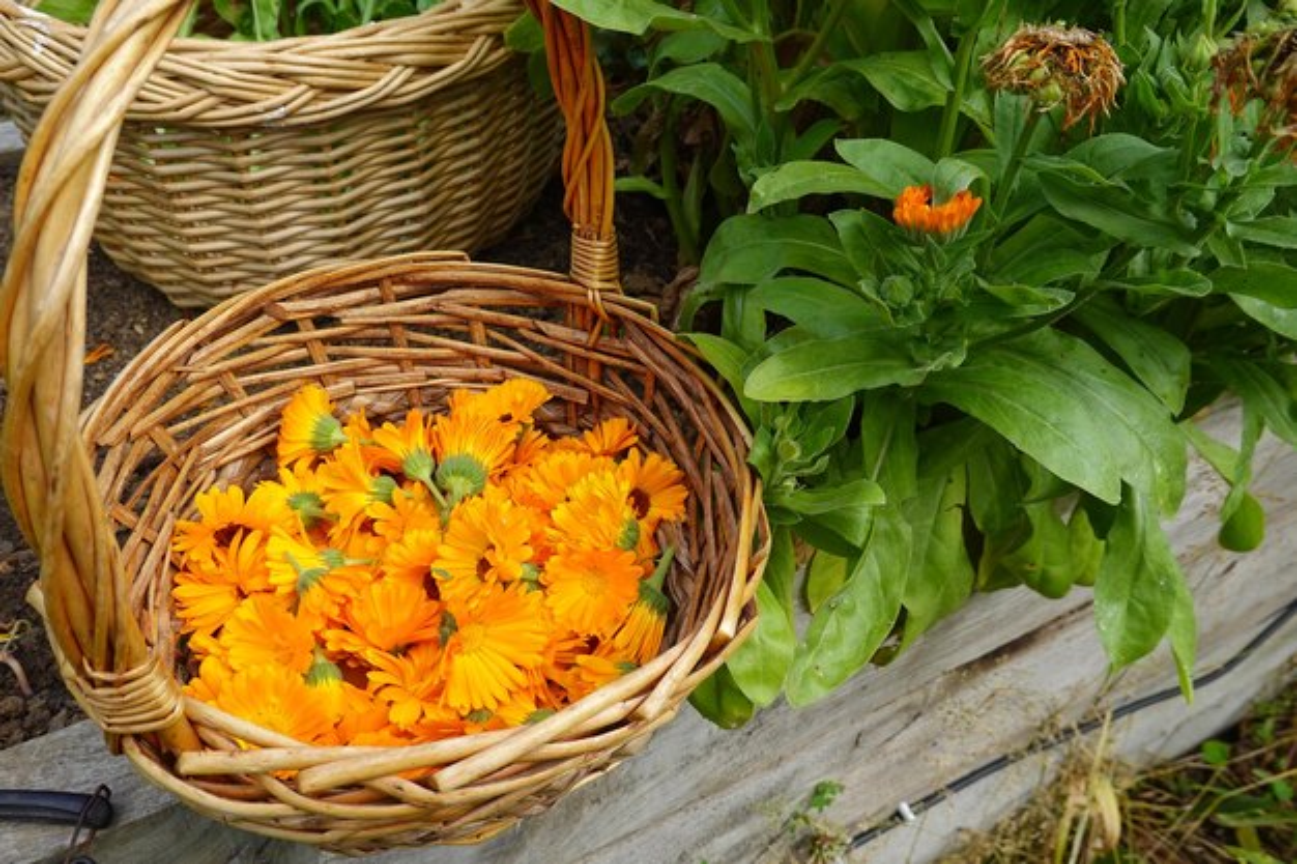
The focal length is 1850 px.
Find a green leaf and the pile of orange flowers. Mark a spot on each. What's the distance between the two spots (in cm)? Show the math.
Green leaf: at (1070, 415), depth ≈ 84.7 cm
Pile of orange flowers: at (425, 570), depth ≈ 88.4 cm
Difference in the image plane ≈ 30.9 cm
Depth difference = 88.4 - 84.7 = 3.7 cm
Total distance = √(difference in the image plane² + depth difference²) = √(30.9² + 3.7²) = 31.1 cm
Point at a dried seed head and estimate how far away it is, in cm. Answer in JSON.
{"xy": [1057, 71], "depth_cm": 73.6}
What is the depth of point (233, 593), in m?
0.871
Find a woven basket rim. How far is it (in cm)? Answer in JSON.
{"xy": [469, 751], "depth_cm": 72.6}
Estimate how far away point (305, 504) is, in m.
0.910
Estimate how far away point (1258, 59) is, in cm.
76.7
